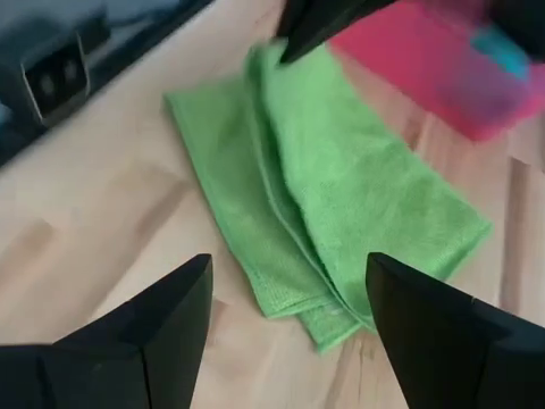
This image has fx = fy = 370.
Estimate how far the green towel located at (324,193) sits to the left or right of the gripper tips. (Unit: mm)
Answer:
right by 31mm
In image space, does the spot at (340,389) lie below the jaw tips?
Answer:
yes
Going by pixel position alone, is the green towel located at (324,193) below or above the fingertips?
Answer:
above
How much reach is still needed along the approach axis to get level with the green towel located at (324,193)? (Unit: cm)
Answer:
13.5cm
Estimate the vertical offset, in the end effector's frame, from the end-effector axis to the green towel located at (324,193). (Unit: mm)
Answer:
down by 22mm
